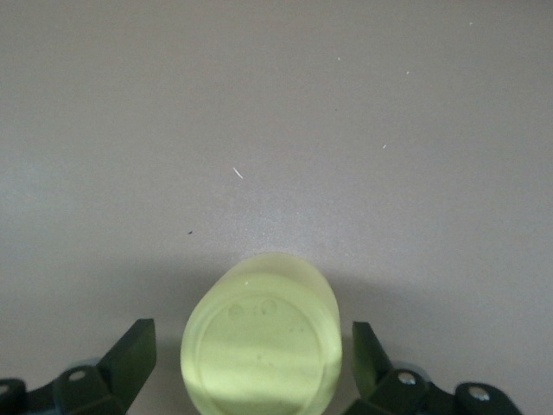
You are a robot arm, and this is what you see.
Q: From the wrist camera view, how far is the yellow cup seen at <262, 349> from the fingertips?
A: about 5.3 cm
